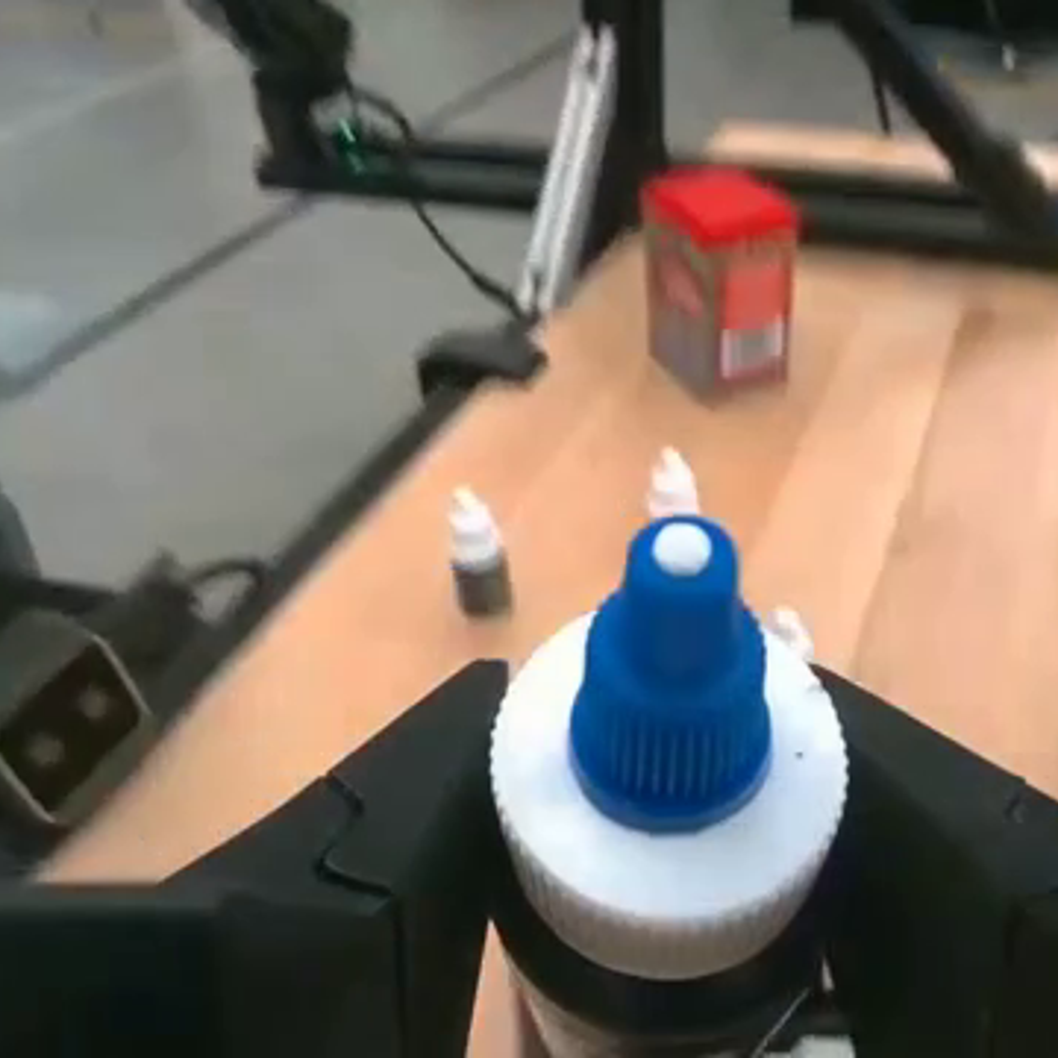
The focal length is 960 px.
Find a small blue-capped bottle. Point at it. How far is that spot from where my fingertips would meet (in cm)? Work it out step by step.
Where the fingertips would meet: at (664, 698), depth ≈ 10.9 cm
Small blue-capped bottle: at (668, 765), depth ≈ 7.4 cm
Forward = object depth − fingertip depth = 7.4 − 10.9 = -3.5 cm
Right of the fingertips ≈ -0.3 cm
Down from the fingertips ≈ -0.1 cm
Distance = √(forward² + right² + down²) = √((-3.5)² + (-0.3)² + (-0.1)²) = 3.5 cm
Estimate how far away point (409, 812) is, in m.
0.069
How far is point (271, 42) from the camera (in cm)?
59.3
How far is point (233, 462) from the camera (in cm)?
177.8
